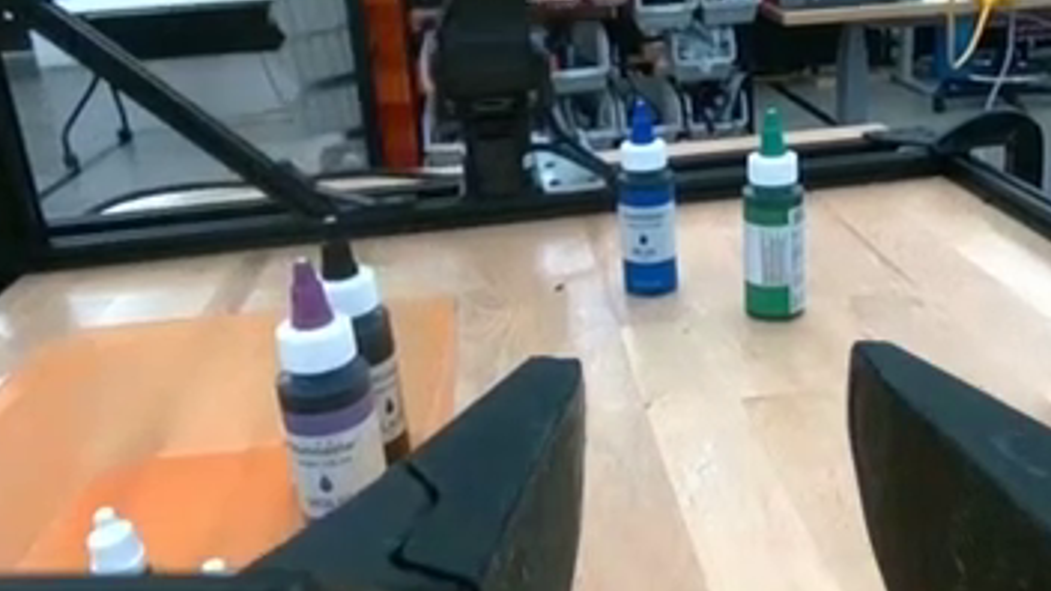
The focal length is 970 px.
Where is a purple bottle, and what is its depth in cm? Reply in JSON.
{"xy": [332, 431], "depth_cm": 36.4}
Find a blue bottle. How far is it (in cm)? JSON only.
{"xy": [652, 273], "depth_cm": 58.9}
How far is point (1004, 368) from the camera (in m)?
0.48
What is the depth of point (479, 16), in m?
0.69
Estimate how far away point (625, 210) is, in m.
0.58
